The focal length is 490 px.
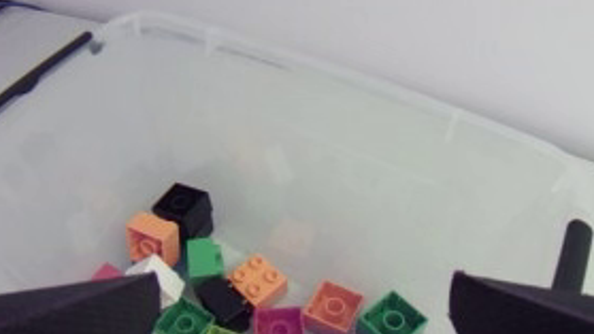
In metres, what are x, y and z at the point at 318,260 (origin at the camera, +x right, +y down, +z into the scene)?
(0.014, 0.064, 0.326)

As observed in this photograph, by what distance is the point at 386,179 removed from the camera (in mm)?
253

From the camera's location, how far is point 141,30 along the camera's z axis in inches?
11.07

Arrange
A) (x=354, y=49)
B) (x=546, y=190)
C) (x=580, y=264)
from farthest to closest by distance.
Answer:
(x=354, y=49) → (x=546, y=190) → (x=580, y=264)

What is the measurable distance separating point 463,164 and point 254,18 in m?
0.37

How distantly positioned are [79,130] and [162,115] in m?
0.06

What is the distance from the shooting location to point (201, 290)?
31.2cm

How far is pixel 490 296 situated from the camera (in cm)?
8.6

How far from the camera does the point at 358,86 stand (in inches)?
9.19

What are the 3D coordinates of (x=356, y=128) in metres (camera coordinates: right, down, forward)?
(0.030, -0.020, 0.246)

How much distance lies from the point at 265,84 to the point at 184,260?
6.15 inches

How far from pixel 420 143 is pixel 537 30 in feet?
0.83

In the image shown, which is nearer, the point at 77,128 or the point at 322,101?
the point at 322,101

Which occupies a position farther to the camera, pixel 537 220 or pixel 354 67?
pixel 354 67

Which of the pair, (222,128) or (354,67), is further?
(354,67)

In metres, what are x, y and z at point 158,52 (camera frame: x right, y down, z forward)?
(-0.086, -0.071, 0.287)

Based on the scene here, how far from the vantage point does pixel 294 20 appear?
1.660 feet

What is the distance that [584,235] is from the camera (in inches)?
6.23

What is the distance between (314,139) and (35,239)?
0.595 feet

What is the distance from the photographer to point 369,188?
10.35 inches

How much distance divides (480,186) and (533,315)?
0.16 metres

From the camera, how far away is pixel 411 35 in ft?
1.50

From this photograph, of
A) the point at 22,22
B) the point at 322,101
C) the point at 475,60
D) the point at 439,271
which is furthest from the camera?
the point at 22,22
